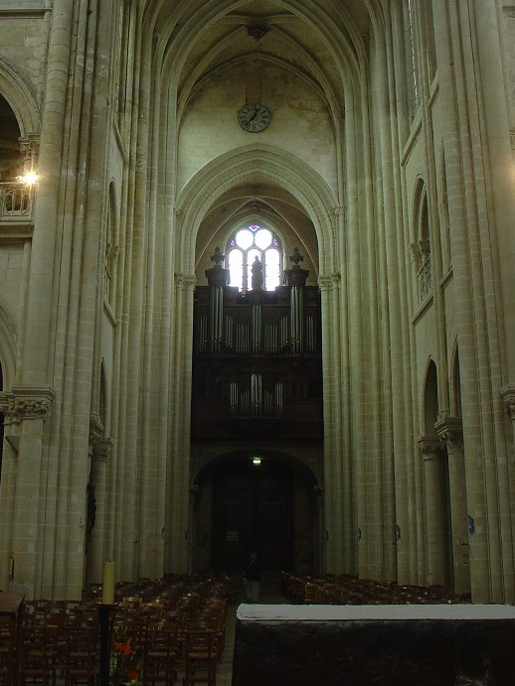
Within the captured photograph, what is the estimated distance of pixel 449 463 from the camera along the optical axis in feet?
62.4

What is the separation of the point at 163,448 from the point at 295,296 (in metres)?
11.2

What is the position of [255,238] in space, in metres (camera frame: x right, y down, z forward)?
(-0.12, -4.91, 40.66)

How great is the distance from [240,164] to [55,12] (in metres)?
17.0

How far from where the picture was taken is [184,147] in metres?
35.6

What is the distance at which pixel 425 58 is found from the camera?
21.8 metres

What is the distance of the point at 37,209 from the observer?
1794cm

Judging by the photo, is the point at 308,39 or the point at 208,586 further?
the point at 308,39

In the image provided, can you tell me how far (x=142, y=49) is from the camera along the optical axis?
28078mm

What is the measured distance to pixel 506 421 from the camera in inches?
643

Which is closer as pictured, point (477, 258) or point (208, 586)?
point (477, 258)

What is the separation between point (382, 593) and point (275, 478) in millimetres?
21077

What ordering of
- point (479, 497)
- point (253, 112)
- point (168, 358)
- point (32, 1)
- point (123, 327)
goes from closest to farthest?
point (479, 497)
point (32, 1)
point (123, 327)
point (168, 358)
point (253, 112)

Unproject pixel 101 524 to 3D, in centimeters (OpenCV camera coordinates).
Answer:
(-385, 450, 2142)

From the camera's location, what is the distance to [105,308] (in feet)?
72.0

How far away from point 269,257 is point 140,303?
15.1 meters

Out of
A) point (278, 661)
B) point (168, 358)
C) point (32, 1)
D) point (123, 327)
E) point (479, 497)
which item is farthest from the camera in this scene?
point (168, 358)

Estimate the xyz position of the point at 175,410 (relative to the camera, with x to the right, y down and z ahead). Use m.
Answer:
(-3.17, 2.61, 33.45)

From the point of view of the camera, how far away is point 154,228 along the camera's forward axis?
2906 cm

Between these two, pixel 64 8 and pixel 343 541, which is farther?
pixel 343 541

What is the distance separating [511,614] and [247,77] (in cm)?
3317

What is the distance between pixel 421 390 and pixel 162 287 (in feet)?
34.8

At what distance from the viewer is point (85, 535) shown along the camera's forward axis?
65.9 feet
